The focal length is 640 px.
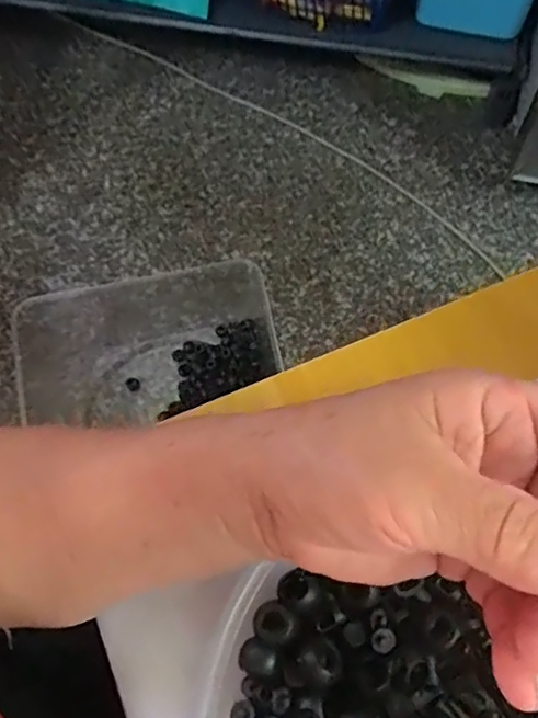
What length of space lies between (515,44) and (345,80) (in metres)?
0.293

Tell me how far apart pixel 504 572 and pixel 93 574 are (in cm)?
16.3

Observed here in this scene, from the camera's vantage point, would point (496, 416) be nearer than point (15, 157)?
Yes

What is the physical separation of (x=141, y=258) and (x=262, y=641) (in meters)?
0.816

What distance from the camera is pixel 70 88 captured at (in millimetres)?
1191

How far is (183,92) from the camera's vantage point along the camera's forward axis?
3.813 ft

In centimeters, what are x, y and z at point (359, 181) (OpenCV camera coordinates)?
(15.0, -28.7, 104.6)

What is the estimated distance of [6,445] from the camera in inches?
10.71

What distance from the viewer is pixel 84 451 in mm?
244

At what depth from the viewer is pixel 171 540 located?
0.218 metres

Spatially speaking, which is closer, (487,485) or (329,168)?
(487,485)

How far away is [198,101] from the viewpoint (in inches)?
45.18

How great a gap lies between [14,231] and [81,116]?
0.256m

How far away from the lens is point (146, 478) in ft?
0.703

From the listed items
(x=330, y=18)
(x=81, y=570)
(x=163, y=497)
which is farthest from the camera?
(x=330, y=18)

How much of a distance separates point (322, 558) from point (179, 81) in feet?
3.743

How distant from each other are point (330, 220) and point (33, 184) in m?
0.492

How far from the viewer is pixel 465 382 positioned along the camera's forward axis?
6.80 inches

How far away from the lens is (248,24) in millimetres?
1024

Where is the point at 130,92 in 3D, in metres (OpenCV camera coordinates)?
(-0.235, -0.459, 1.157)

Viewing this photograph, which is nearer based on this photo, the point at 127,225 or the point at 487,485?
the point at 487,485

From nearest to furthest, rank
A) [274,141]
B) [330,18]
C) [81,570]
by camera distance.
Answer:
[81,570], [330,18], [274,141]

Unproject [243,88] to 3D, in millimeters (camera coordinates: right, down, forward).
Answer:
(-41, -478, 1169)
